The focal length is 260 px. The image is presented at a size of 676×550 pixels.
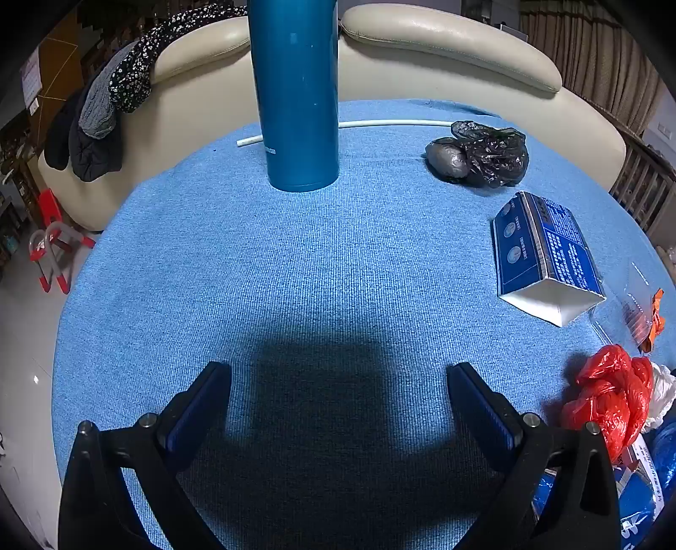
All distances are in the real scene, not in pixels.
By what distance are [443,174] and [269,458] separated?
0.864 ft

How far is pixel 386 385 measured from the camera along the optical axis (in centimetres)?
11.4

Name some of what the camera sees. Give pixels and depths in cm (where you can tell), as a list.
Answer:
- crumpled red plastic bag (604, 398)
- blue ribbed tablecloth (338, 254): 16.4 cm

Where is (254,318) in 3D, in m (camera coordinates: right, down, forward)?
(-0.045, 0.016, 0.136)

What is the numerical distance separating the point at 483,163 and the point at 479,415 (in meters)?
0.218

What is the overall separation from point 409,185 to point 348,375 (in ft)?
0.573

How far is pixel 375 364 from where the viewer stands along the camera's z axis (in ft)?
0.397

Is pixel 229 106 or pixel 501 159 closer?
pixel 501 159

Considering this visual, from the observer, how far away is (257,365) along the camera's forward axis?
121 millimetres

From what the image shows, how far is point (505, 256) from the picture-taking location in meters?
0.150

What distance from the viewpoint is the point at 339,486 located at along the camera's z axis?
0.284 feet

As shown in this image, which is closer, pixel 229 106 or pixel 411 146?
pixel 411 146

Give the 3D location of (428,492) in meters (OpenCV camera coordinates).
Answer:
(0.039, 0.088, 0.082)

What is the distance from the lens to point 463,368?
0.100 m

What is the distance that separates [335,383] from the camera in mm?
116

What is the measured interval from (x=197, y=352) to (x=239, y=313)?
33mm

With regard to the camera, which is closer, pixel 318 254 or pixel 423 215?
pixel 318 254

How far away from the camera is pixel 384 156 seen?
250mm
